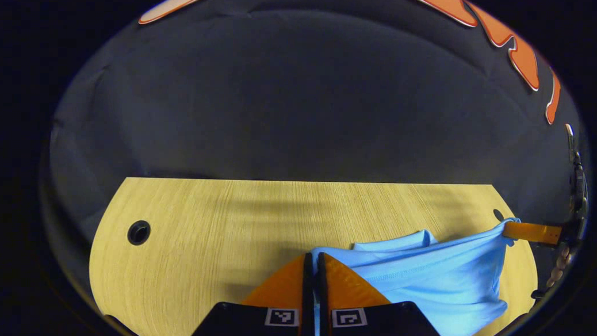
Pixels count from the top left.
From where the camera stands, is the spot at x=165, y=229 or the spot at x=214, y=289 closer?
spot at x=214, y=289

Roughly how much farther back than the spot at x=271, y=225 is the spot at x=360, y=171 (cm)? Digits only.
5.7

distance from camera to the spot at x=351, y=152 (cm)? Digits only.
28.8

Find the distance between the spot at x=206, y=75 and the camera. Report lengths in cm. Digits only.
18.8

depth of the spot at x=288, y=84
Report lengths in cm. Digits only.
20.8

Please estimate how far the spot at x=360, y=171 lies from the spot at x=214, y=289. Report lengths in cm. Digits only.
32.0

